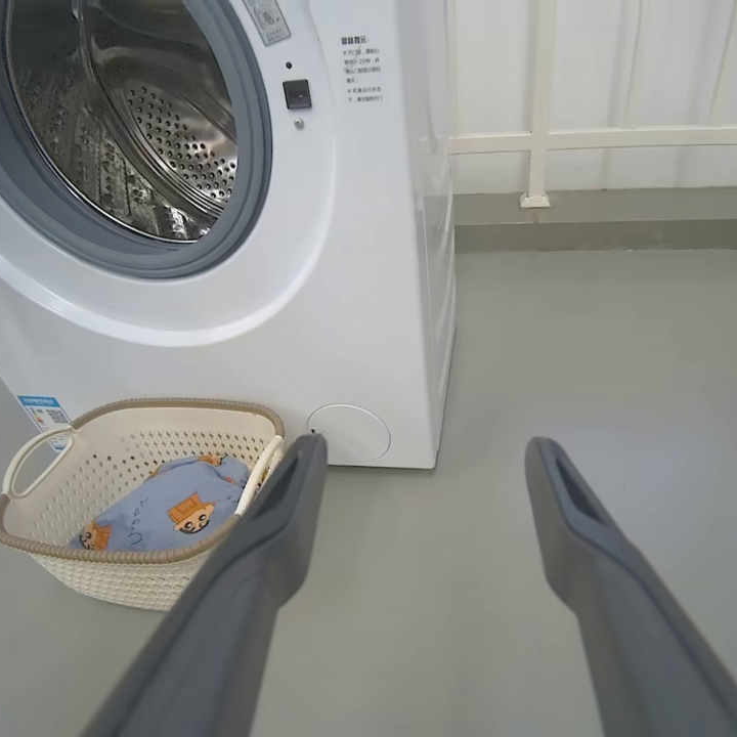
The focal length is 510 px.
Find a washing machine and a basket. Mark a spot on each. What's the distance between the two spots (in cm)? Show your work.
Washing machine: pixel (144, 172), depth ≈ 64.6 cm
Basket: pixel (139, 433), depth ≈ 64.4 cm
Difference across the image ≈ 33.5 cm
Depth difference = 64.6 - 64.4 = 0.2 cm
Straight-line distance = √(difference across the image² + depth difference²) = √(33.5² + 0.2²) = 33.5 cm
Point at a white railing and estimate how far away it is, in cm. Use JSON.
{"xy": [530, 141], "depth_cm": 110.1}
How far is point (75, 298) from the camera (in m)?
0.570
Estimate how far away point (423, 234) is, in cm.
48.3
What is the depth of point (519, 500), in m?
0.613
